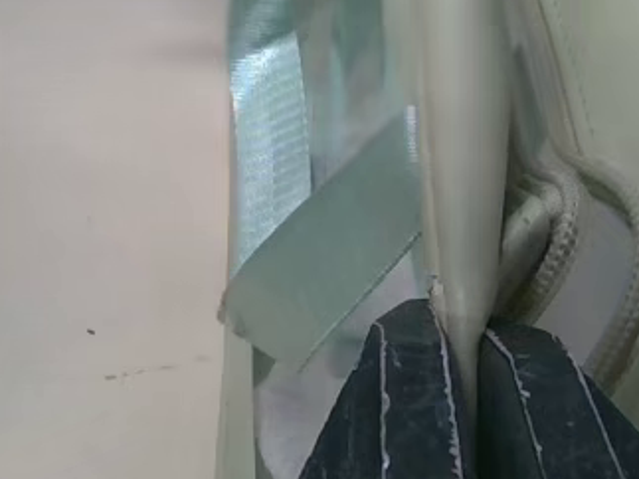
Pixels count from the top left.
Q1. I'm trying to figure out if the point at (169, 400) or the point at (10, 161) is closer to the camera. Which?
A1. the point at (169, 400)

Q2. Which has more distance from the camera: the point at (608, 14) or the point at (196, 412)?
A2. the point at (196, 412)

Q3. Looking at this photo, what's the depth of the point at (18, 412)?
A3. about 23.0 cm

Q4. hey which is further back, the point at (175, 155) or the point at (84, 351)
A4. the point at (175, 155)

